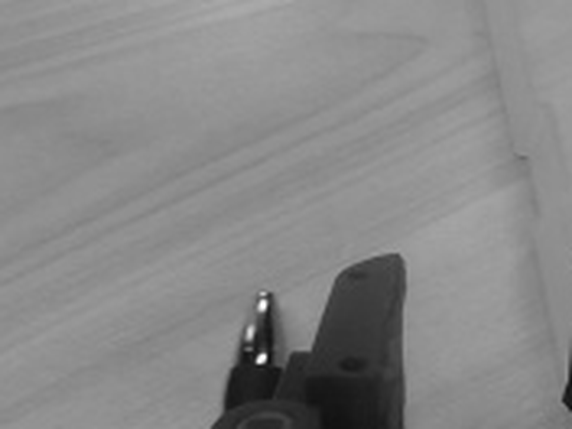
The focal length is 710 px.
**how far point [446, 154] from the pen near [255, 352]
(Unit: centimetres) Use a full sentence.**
From point [446, 154] to the pen near [255, 352] it is 7 cm.

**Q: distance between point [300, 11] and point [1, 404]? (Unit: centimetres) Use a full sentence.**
From point [300, 11] to point [1, 404] it is 12 cm.

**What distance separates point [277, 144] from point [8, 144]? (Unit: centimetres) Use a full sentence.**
The Euclidean distance from point [277, 144] to point [8, 144] measures 6 cm.

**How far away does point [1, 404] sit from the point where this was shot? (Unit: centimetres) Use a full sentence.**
Along the camera's viewing axis, point [1, 404] is 14 cm out.

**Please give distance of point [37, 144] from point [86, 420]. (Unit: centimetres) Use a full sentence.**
The estimated distance from point [86, 420] to point [37, 144] is 7 cm.

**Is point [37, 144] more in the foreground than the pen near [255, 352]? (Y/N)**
N.

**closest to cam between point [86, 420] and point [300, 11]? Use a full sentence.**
Of point [86, 420] and point [300, 11], the camera is closer to point [86, 420].

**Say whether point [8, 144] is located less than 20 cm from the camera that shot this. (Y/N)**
Y.

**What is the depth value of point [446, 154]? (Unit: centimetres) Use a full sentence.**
The distance between the camera and point [446, 154] comes out to 17 cm.

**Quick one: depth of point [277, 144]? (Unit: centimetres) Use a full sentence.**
Along the camera's viewing axis, point [277, 144] is 17 cm out.

